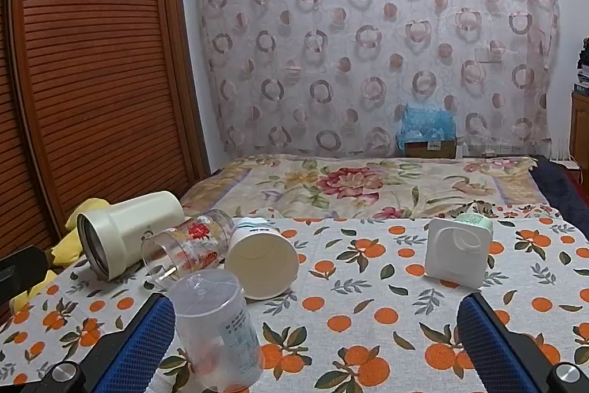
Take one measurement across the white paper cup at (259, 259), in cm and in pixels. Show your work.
Actual span ≈ 6.9 cm
Edge pixels: (228, 252), (298, 268)
Apparent span = √((298 − 228)² + (268 − 252)²) = 72 px
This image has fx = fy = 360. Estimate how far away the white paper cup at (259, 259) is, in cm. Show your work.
Depth = focal length × actual span ÷ apparent span = 360 × 6.9 ÷ 72 = 34.5 cm
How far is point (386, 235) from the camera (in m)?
0.427
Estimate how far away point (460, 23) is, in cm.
179.8
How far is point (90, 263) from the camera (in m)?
0.402
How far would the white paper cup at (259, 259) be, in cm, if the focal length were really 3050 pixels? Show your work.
Depth = focal length × actual span ÷ apparent span = 3050 × 6.9 ÷ 72 = 292.3 cm
